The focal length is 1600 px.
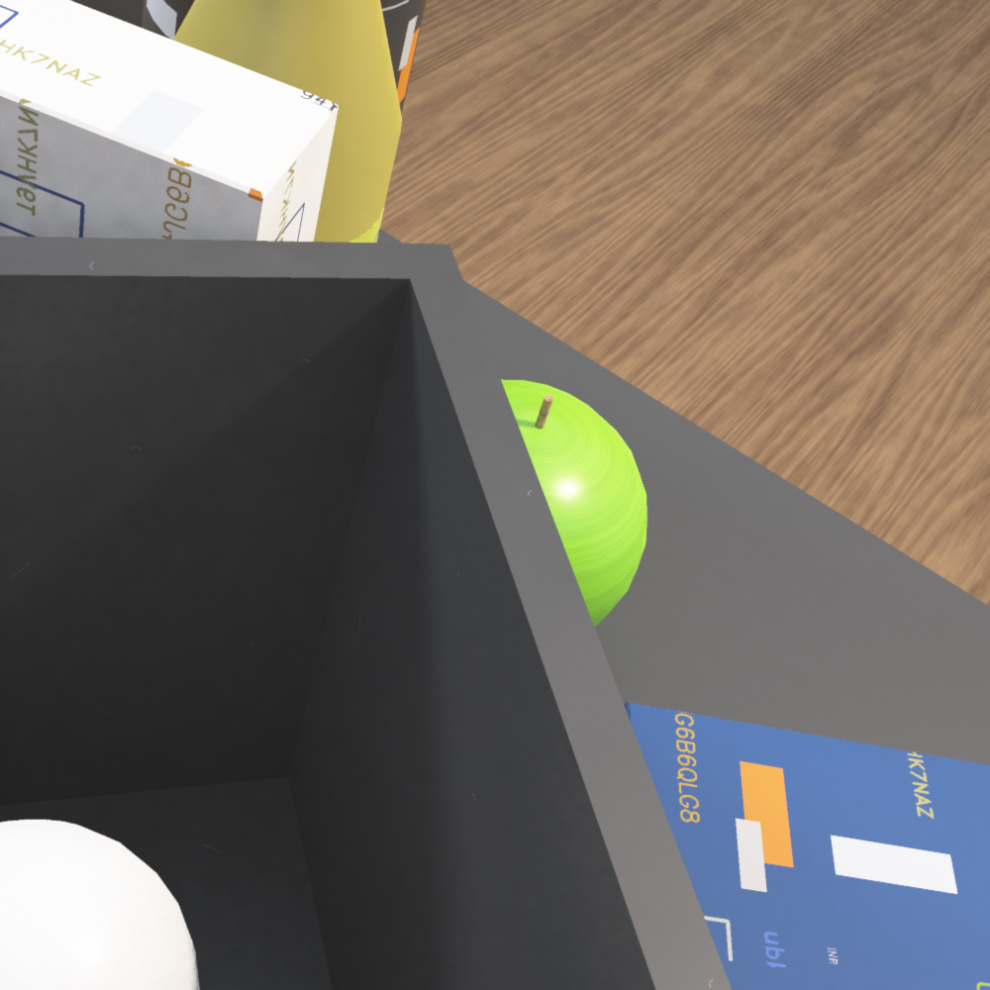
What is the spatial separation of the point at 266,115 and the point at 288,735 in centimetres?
16.2

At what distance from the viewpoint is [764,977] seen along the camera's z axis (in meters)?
0.337

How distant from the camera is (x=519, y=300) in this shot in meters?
2.126

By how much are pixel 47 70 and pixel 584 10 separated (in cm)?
253.3

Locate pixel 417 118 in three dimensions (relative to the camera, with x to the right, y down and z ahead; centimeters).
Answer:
(-11.5, -55.7, 237.0)

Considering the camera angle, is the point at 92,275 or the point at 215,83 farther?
the point at 215,83

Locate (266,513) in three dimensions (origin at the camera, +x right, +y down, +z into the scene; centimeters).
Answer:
(-4.8, 0.4, 33.7)

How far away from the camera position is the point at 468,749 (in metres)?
0.277

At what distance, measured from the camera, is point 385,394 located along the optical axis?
1.041 feet

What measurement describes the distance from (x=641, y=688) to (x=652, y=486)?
0.086 metres

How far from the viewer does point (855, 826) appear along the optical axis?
0.370m

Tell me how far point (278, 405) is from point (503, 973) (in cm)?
11.7

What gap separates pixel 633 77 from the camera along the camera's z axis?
2596mm

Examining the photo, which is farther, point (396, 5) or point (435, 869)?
point (396, 5)

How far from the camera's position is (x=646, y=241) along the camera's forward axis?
2.288 m

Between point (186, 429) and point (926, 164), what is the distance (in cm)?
248.6

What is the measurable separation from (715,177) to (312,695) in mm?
2160

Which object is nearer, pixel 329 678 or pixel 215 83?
pixel 215 83

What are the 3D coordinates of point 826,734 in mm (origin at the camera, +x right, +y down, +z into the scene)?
(98, 70, 472)

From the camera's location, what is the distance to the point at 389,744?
1.063ft

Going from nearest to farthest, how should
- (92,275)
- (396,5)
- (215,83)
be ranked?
1. (92,275)
2. (215,83)
3. (396,5)

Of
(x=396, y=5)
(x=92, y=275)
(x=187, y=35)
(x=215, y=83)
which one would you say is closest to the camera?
(x=92, y=275)

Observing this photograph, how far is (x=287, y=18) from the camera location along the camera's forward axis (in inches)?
13.84
